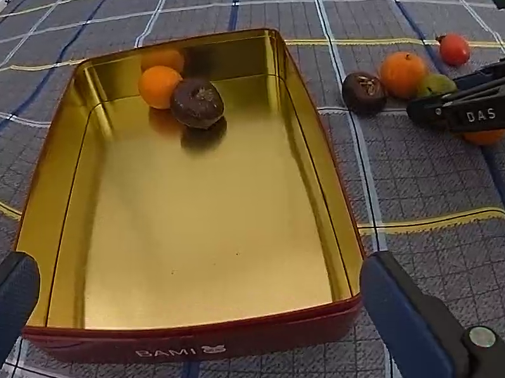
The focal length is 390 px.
Q1. Looking at the dark brown fruit at x=197, y=106, how wide is it?
A1. 0.041 metres.

Q2. How far does the camera sit from the dark brown fruit at x=197, y=106?
A2. 0.292 metres.

